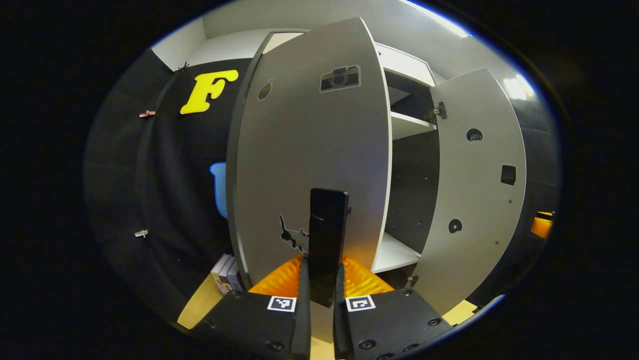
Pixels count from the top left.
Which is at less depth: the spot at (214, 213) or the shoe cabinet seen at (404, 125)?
shoe cabinet seen at (404, 125)
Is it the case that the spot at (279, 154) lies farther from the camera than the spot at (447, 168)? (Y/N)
N.
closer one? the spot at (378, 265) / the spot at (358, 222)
spot at (358, 222)
